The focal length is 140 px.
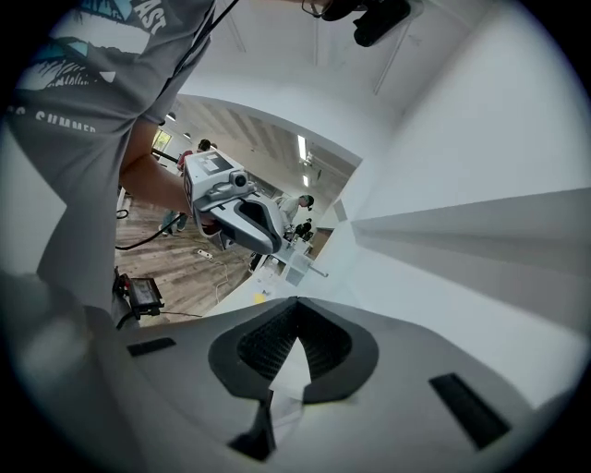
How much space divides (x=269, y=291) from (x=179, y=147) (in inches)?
343.49

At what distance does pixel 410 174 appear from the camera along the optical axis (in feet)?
1.711

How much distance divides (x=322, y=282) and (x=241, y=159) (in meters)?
6.972

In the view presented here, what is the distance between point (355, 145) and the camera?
1.238m

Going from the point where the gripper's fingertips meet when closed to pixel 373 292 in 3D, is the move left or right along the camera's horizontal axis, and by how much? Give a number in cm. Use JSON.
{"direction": "right", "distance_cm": 38.4}

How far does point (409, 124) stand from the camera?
793 mm

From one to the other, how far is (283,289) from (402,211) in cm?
79.3

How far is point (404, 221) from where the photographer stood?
0.507 meters

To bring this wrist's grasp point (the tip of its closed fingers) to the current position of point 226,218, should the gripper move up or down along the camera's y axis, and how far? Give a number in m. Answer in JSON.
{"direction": "up", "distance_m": 0.074}

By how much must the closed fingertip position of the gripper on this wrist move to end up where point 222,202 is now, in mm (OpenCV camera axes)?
(-95, -97, 70)

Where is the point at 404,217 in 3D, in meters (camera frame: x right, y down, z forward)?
(0.430, -0.070, 0.483)

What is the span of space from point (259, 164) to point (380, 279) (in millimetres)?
6789

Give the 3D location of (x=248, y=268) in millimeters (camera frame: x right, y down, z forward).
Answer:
(-891, 618, 2485)

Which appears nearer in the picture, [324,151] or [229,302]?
[229,302]

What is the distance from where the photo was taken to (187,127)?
16.990 ft

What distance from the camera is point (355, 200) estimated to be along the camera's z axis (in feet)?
3.859

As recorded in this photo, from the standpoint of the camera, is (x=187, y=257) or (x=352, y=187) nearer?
(x=352, y=187)

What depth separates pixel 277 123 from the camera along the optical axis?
1438 mm

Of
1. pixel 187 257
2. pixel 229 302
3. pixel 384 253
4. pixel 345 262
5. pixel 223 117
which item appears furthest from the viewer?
pixel 223 117

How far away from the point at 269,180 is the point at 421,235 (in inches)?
253.24

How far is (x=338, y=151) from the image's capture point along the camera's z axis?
1.373 m

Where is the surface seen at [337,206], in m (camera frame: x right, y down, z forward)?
(0.414, -0.292, 1.389)

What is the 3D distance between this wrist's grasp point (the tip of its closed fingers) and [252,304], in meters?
0.666

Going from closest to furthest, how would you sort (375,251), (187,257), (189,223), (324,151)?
(375,251)
(187,257)
(189,223)
(324,151)

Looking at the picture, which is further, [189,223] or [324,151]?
[324,151]

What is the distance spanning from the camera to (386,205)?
63.9 cm

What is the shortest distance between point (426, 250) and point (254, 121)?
5.636 m
